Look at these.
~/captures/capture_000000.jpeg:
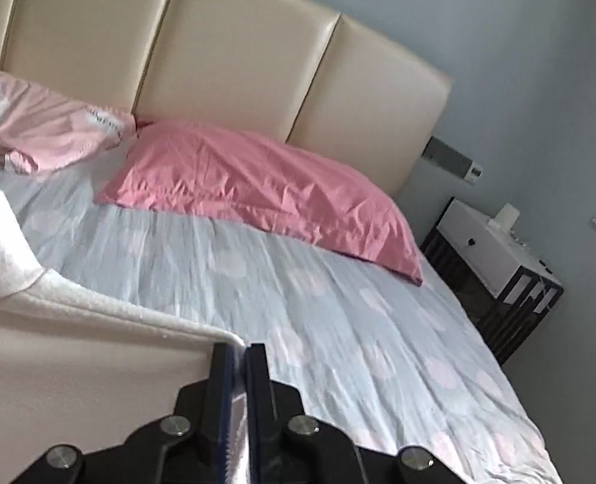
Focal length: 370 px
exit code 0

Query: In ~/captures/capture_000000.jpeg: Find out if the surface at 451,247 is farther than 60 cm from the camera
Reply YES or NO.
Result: YES.
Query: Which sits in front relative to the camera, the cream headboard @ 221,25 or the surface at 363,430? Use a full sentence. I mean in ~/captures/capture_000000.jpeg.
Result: Comparing the cream headboard @ 221,25 with the surface at 363,430, the nearer to the camera is the surface at 363,430.
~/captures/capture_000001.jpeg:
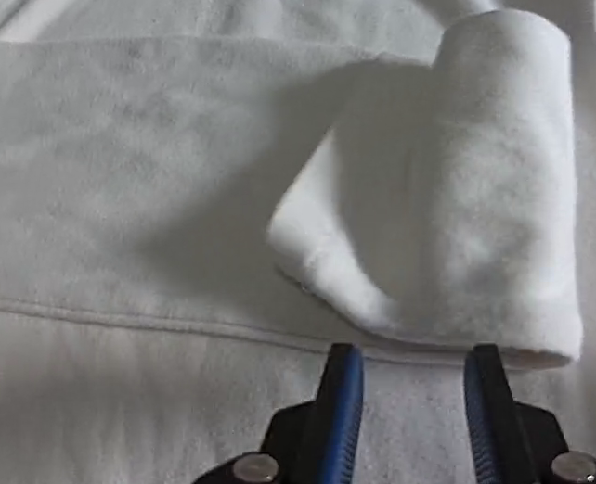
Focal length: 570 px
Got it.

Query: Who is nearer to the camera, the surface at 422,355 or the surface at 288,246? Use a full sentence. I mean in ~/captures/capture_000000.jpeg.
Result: Comparing the surface at 422,355 and the surface at 288,246, the smaller distance from the camera belongs to the surface at 422,355.
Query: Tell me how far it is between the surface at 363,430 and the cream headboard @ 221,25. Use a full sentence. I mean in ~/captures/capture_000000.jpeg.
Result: From the surface at 363,430 to the cream headboard @ 221,25 it is 98.2 cm.
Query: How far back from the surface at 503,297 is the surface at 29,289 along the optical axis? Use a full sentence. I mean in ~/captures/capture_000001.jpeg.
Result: Measured from the camera, the surface at 29,289 sits behind the surface at 503,297 by 5.8 cm.
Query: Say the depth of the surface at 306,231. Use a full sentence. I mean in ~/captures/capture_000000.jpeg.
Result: The surface at 306,231 lies at roughly 79.3 cm from the camera.
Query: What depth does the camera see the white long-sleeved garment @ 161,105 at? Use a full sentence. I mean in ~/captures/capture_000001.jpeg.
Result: The range from the camera to the white long-sleeved garment @ 161,105 is 21.2 cm.
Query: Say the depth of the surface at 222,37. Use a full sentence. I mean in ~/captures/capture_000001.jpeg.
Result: The photo places the surface at 222,37 at a depth of 22.2 cm.
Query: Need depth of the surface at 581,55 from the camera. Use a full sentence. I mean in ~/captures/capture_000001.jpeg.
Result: The surface at 581,55 lies at roughly 18.1 cm from the camera.
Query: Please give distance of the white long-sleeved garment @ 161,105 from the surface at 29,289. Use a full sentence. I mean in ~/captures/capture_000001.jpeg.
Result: The 3D distance between the white long-sleeved garment @ 161,105 and the surface at 29,289 comes to 8.5 cm.
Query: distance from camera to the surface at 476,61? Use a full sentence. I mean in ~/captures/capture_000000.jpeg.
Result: The photo places the surface at 476,61 at a depth of 117.3 cm.
